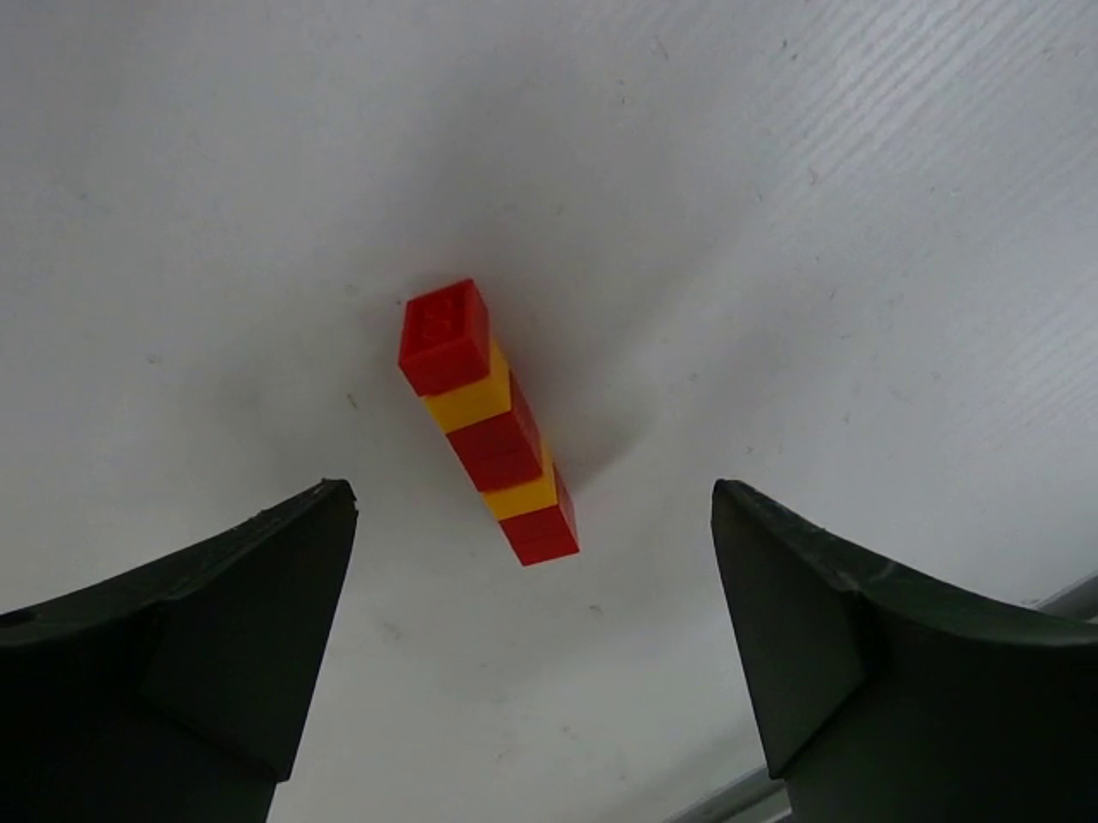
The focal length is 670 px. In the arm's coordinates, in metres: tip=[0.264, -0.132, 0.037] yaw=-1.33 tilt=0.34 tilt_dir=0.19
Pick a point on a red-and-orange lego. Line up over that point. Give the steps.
Red-and-orange lego: at (452, 360)
Going straight down, the gripper lands at: (527, 481)
Gap right in the image: about -0.014 m
Gap up in the image: about 0.032 m
Image right, in the arm's axes = (cos(yaw), sin(yaw)) = (cos(-1.33), sin(-1.33)) = (0.238, -0.971)
Image up, in the arm's axes = (-sin(yaw), cos(yaw)) = (0.971, 0.238)
Move = gap right * image right + gap up * image up = -0.014 * (0.238, -0.971) + 0.032 * (0.971, 0.238) = (0.028, 0.021) m
Target = tip + move = (0.264, -0.132) + (0.028, 0.021) = (0.292, -0.111) m
Distance to move = sqrt(0.028^2 + 0.021^2) = 0.035 m
Lined up before the move (within 0.02 m)? 0.035 >= 0.02, so no
